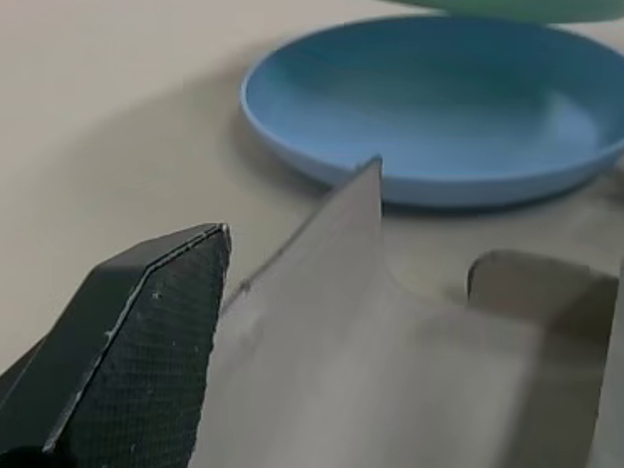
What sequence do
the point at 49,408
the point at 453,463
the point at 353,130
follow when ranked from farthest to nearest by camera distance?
the point at 353,130, the point at 453,463, the point at 49,408

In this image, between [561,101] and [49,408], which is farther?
[561,101]

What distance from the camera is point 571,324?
7.56 inches

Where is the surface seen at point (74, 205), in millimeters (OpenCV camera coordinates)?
(-98, -12, 290)

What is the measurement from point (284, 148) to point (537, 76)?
0.162 metres

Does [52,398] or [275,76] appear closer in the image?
[52,398]

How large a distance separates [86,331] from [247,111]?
0.212 m

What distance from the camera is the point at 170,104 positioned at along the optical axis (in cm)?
36.6

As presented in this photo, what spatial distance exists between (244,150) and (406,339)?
144mm

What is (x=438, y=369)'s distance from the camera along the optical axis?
0.635 feet

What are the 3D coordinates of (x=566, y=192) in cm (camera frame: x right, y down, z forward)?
(10.5, -1.7, 26.2)

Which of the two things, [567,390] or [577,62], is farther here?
[577,62]

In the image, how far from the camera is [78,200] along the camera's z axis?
0.292 metres

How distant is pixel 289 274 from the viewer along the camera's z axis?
16.1 centimetres

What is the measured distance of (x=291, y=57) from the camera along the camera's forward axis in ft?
1.124

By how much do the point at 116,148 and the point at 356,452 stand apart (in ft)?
0.687

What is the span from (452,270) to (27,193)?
7.41 inches

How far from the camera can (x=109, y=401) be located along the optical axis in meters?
0.067

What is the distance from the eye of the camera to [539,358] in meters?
0.191

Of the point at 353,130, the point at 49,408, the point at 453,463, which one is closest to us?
the point at 49,408

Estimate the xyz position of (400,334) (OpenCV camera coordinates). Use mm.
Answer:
(28, 31, 206)

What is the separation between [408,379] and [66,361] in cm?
13.9

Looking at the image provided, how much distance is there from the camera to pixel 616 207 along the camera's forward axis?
0.820 ft
